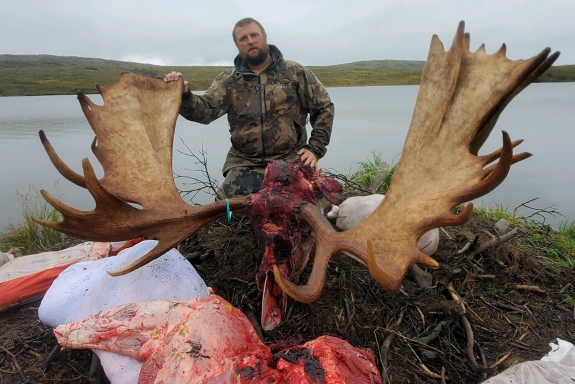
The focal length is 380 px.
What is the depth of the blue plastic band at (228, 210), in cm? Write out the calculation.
Edges: (227, 198), (230, 222)
Actual size: about 13.7 cm
Size in pixels = sqrt((230 - 227)^2 + (222 - 198)^2) = 24 px
Distance from the camera = focal length * actual size / size in pixels = 380 * 13.7 / 24 = 216.9 cm
